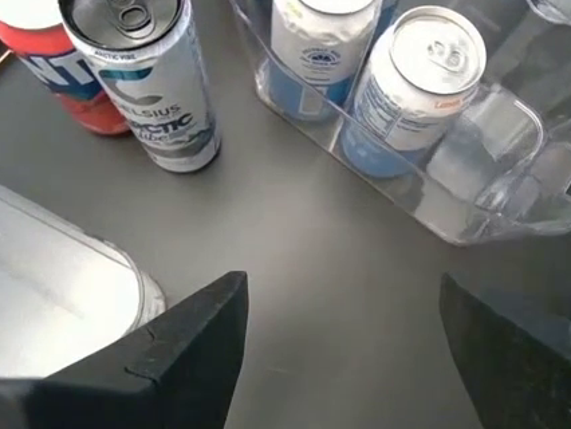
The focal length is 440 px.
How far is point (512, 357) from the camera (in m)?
0.08
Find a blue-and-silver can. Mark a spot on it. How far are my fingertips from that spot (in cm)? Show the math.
Where the fingertips would meet: pixel (352, 291), depth ≈ 11.0 cm
Blue-and-silver can: pixel (125, 6), depth ≈ 19.3 cm
Forward = object depth - fingertip depth = 19.3 - 11.0 = 8.3 cm
Right of the fingertips ≈ -9.4 cm
Down from the fingertips ≈ -11.3 cm
Distance = √(forward² + right² + down²) = √(8.3² + (-9.4)² + (-11.3)²) = 16.9 cm
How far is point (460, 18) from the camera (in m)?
0.24
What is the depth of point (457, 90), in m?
0.23
